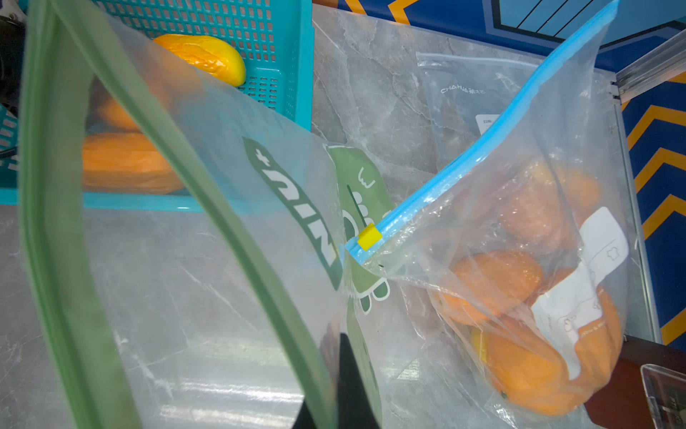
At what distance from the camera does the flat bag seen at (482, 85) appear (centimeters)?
41.3 centimeters.
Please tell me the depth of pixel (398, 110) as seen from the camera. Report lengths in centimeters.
38.3 centimeters.
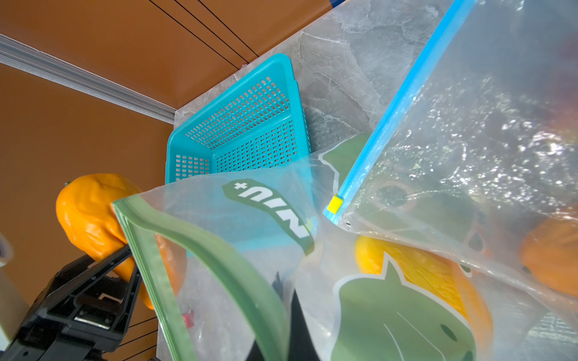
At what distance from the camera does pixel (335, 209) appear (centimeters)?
13.3 centimeters.
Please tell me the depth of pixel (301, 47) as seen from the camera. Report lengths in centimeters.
42.0 centimeters.
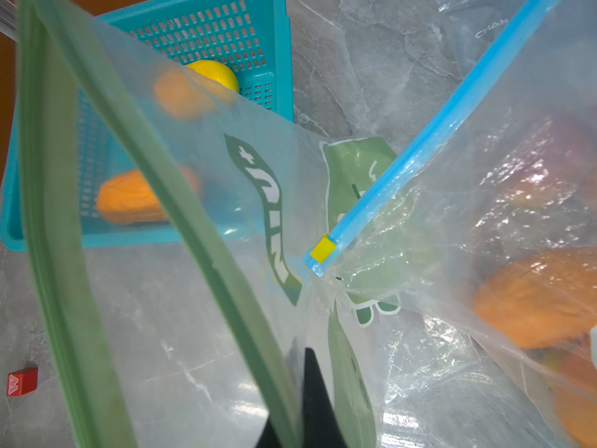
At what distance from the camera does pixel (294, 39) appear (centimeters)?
36.2 centimeters.
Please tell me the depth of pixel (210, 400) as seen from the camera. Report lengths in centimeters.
32.9 centimeters.
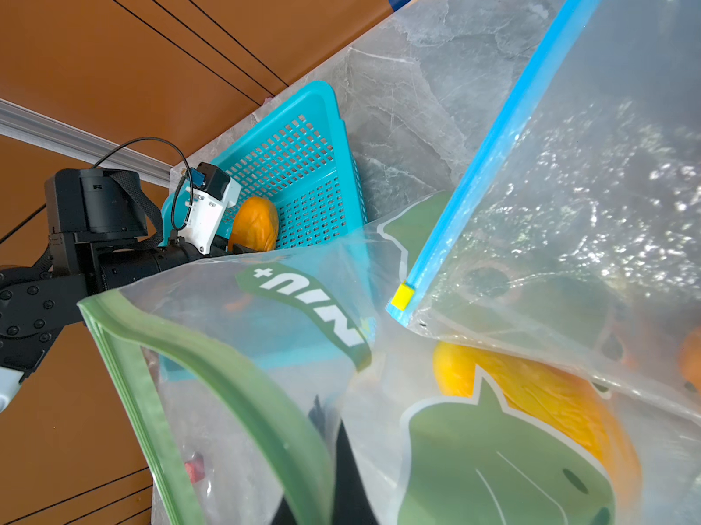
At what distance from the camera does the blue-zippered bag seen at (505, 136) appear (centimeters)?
12.4 centimeters.
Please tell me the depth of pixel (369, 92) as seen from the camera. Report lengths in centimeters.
39.5 centimeters.
